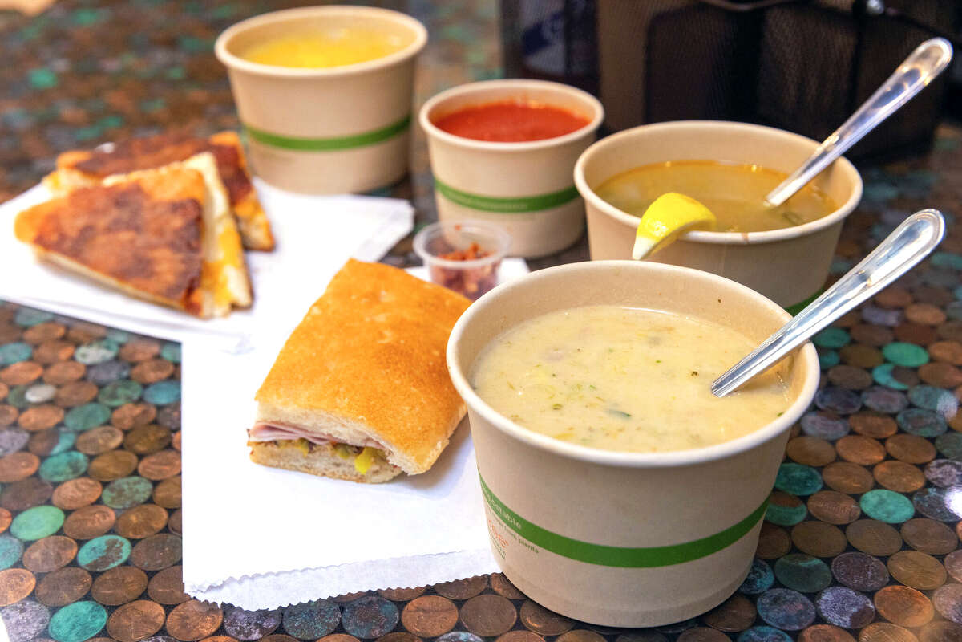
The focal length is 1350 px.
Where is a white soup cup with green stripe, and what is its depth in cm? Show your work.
Position in the image: (612, 495)
Edge pixels: (609, 261), (638, 625)
Apparent span = sqrt((638 - 609)^2 + (625 - 261)^2) = 365 px
Physical span: about 12.3 cm
Distance from the camera = focal length * physical span / apparent span = 1350 * 12.3 / 365 = 45.5 cm
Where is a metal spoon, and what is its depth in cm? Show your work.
Position in the image: (842, 294)
Edge pixels: (712, 392), (943, 220)
Apparent span = sqrt((943 - 712)^2 + (392 - 220)^2) = 288 px
Physical span: about 9.7 cm
Distance from the camera = focal length * physical span / apparent span = 1350 * 9.7 / 288 = 45.5 cm
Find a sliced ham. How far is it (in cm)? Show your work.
Position in the image: (297, 434)
Edge pixels: (248, 430), (383, 445)
Apparent span = sqrt((383 - 248)^2 + (445 - 430)^2) = 136 px
Physical span: about 5.4 cm
Distance from the camera = focal length * physical span / apparent span = 1350 * 5.4 / 136 = 53.6 cm
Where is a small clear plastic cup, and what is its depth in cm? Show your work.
Position in the image: (462, 254)
Edge pixels: (414, 245), (500, 262)
Apparent span = sqrt((500 - 414)^2 + (262 - 245)^2) = 88 px
Physical span: about 4.2 cm
Distance from the camera = focal length * physical span / apparent span = 1350 * 4.2 / 88 = 64.4 cm
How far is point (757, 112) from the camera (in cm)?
68.9
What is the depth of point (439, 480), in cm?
53.6
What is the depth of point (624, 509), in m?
0.44
